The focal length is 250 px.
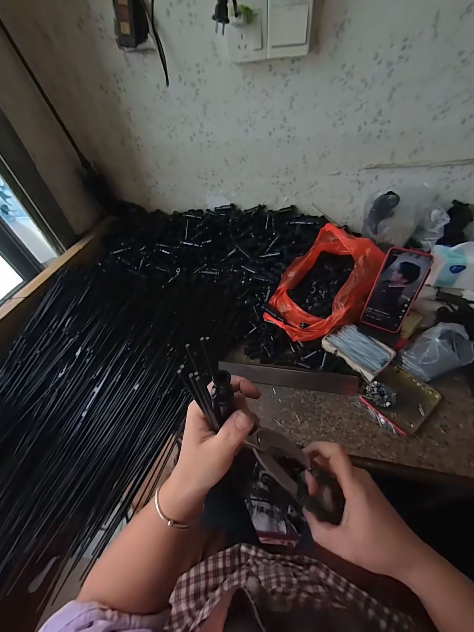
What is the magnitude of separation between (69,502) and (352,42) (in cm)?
102.1

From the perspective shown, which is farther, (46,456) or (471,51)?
(471,51)

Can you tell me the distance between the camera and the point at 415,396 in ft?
1.584

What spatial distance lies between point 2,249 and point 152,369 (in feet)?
2.639

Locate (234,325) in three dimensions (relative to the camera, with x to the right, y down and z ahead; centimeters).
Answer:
(-0.7, 2.4, 60.5)

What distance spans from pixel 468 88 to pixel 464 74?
0.103ft

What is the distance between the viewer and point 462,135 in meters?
0.590

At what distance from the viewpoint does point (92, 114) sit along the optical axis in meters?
0.713

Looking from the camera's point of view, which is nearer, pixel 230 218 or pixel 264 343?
pixel 264 343

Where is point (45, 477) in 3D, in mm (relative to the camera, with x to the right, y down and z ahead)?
(-322, 272, 414)

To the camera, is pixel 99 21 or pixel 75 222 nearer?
pixel 99 21

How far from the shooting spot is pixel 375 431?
0.443m

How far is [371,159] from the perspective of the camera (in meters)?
0.661

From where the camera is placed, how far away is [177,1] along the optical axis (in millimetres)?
525

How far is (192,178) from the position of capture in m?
0.786

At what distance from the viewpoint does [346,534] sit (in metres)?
0.229

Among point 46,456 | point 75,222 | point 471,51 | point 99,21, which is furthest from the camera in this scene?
point 75,222

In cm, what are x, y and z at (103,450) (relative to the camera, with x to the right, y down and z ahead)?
(-23.9, 24.1, 44.3)

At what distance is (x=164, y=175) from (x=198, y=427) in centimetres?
81.9

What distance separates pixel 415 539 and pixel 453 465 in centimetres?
24.5

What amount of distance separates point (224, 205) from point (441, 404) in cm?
77.8

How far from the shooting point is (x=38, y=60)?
62.0 cm

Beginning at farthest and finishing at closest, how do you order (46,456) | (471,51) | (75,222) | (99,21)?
(75,222) > (99,21) > (471,51) > (46,456)
